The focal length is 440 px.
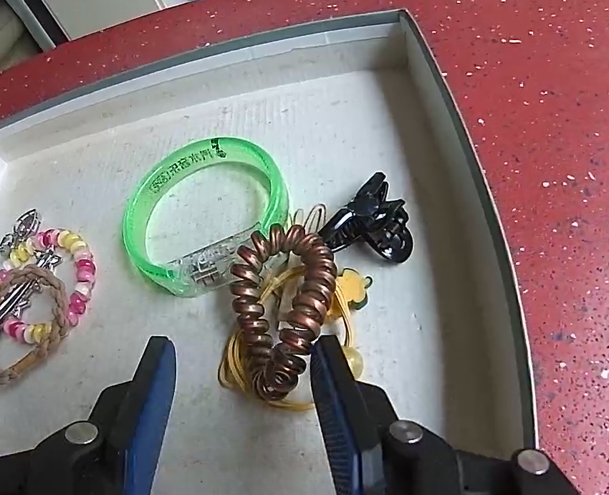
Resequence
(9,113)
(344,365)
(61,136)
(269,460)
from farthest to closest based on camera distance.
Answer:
(9,113) > (61,136) > (269,460) > (344,365)

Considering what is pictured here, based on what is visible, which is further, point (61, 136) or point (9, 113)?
point (9, 113)

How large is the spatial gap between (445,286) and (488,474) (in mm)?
90

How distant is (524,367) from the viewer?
4.30 inches

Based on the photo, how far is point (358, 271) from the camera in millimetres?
167

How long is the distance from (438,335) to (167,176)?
143 millimetres

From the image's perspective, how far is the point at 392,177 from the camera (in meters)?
0.187

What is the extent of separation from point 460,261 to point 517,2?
8.17 inches

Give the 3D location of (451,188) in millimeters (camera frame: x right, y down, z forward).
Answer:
(60, -24, 172)

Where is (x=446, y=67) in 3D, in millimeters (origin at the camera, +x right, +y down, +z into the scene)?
(81, -97, 220)

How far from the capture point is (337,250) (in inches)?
6.58

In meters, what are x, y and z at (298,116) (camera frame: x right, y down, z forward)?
(-0.002, -0.066, 0.218)

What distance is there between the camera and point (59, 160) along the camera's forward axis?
0.247 m

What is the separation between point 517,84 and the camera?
0.205 m

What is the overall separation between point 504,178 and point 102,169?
0.211 m

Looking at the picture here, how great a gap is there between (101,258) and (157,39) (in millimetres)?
204

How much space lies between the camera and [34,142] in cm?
25.3

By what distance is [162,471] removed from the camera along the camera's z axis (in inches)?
5.62

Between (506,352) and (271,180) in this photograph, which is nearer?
(506,352)

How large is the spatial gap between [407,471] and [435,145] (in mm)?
147

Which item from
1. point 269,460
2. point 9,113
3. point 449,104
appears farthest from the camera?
point 9,113

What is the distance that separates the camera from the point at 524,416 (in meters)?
0.104
